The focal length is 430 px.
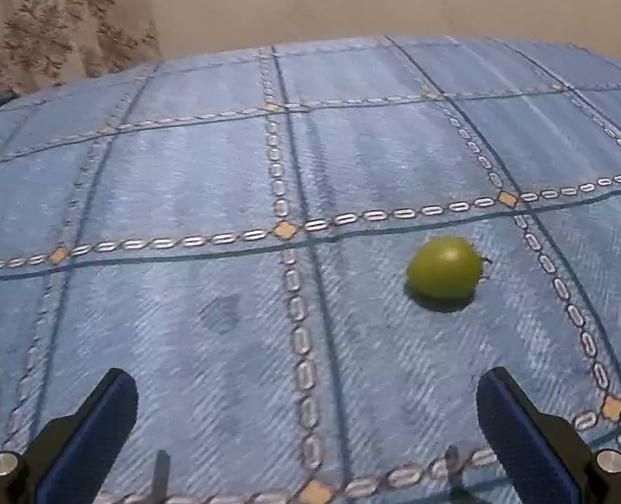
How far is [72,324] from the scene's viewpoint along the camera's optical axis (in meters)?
0.178

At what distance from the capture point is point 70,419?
0.079 m

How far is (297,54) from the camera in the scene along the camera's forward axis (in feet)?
1.291

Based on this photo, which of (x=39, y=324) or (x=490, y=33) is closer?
(x=39, y=324)

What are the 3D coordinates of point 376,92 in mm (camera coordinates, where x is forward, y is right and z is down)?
(321, 53, -126)

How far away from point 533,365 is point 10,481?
0.179m

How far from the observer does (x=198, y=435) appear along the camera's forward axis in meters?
0.146

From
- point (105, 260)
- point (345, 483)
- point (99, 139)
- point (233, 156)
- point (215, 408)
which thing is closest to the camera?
point (345, 483)

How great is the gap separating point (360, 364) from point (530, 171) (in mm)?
169

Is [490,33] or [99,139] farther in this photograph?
[490,33]

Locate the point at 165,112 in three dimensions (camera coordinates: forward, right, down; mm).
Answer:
(309, -112, -109)

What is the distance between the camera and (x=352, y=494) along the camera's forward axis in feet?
0.426

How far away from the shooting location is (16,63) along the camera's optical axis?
466 mm

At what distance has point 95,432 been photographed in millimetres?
81

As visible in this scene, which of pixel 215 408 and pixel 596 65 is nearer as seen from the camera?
pixel 215 408

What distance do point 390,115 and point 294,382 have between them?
0.673 ft

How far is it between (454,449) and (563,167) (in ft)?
0.651

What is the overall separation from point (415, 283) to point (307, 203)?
7.9cm

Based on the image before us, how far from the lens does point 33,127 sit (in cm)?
32.2

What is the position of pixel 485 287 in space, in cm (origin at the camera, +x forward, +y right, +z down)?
(18.7, 8.1, 1.6)

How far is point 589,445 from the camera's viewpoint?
0.130 m

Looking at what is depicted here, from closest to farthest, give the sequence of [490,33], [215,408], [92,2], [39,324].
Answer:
[215,408] < [39,324] < [92,2] < [490,33]

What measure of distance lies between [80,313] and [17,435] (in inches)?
2.64
